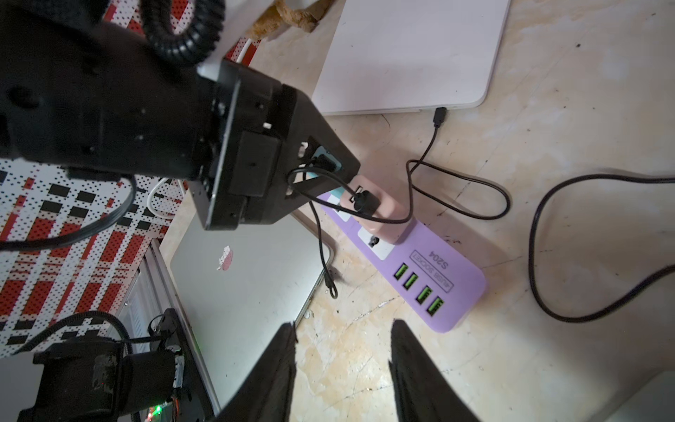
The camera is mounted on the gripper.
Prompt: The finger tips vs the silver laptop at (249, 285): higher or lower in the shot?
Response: Lower.

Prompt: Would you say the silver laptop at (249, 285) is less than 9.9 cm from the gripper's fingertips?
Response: No.

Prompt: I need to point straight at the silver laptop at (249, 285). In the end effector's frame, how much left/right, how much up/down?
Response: Left: 11.5 cm / down: 12.8 cm.

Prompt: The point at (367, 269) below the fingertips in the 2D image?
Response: No.

